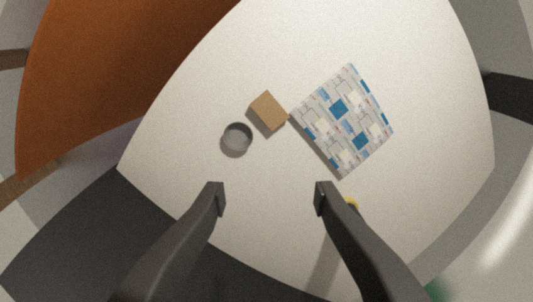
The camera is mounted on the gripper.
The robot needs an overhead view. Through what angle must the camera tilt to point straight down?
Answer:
21 degrees.
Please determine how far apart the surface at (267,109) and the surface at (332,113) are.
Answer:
6 inches.
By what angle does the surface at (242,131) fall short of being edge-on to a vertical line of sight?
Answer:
90 degrees.
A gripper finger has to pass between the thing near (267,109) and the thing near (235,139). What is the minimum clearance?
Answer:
1 inch.
